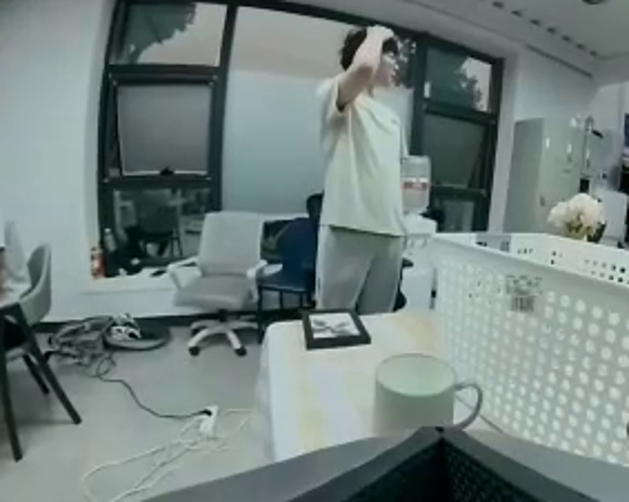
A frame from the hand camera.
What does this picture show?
A person in a pale T-shirt stands with a hand raised to their head in a room with large dark-framed windows, chairs, cables on the floor, and a table holding a mug, a small framed picture and a white perforated basket.
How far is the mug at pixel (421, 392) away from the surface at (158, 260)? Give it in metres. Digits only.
3.03
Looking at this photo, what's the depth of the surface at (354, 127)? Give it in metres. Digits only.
1.35
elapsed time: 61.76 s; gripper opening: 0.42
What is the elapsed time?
61.76 s
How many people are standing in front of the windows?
One person
